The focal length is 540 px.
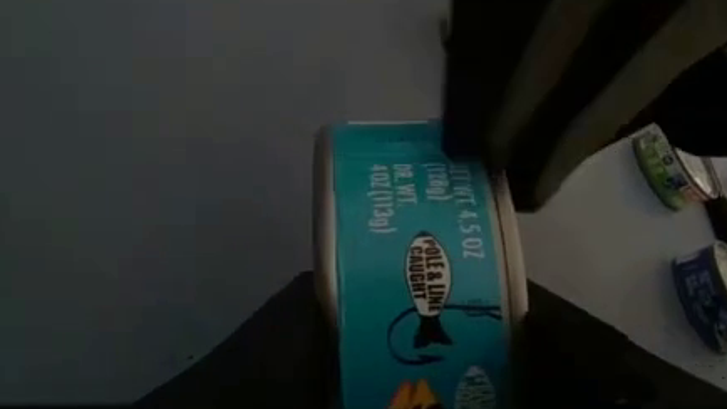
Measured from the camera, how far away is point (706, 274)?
425 mm

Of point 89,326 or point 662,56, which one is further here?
point 89,326

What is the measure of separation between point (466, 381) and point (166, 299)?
10.7cm

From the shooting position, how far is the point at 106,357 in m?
0.143

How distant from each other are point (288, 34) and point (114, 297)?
0.507 ft

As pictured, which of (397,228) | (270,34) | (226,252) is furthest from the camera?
(270,34)

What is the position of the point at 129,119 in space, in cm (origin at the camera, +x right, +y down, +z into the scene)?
(-7.8, -2.8, 17.9)

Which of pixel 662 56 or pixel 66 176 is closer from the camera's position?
pixel 662 56

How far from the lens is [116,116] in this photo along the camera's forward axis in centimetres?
17.6

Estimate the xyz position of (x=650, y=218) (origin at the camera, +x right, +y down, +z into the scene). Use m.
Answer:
(0.245, 0.012, 0.472)

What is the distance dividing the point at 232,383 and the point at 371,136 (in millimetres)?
53

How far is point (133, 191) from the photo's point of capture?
0.169m

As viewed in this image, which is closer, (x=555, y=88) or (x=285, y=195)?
(x=555, y=88)

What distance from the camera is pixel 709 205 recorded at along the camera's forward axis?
0.597m

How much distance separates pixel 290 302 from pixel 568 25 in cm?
6.7

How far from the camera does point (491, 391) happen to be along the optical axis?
0.277 feet

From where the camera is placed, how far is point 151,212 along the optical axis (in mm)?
170

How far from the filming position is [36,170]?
0.499ft

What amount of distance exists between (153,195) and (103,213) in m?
0.018

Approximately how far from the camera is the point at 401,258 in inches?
3.45

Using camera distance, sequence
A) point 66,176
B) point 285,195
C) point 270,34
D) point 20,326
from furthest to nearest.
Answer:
point 270,34, point 285,195, point 66,176, point 20,326

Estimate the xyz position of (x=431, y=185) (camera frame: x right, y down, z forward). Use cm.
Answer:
(1.1, -0.3, 9.3)
